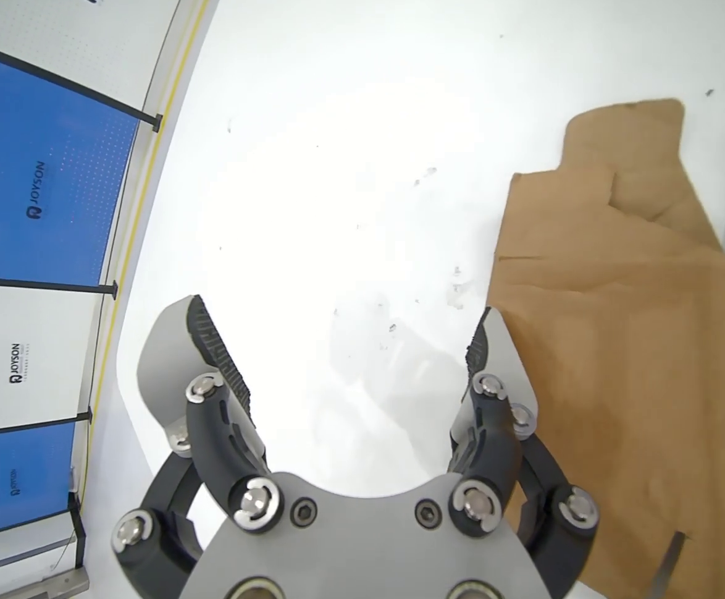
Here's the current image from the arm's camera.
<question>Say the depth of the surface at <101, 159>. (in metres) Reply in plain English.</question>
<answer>Looks like 2.014 metres.</answer>
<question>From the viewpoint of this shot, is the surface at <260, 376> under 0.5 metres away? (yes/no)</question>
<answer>Yes.</answer>
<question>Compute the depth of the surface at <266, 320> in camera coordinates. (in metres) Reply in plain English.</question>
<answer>0.219 metres from the camera.</answer>
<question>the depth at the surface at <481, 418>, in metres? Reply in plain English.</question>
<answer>The surface at <481, 418> sits about 0.083 metres away.</answer>
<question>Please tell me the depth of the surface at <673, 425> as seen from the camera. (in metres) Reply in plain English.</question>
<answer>The camera is 0.084 metres from the surface at <673, 425>.</answer>
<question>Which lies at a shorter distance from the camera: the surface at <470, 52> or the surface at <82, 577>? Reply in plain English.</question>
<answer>The surface at <470, 52> is in front.</answer>
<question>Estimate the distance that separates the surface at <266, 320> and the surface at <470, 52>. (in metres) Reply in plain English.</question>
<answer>That's roughly 0.201 metres.</answer>
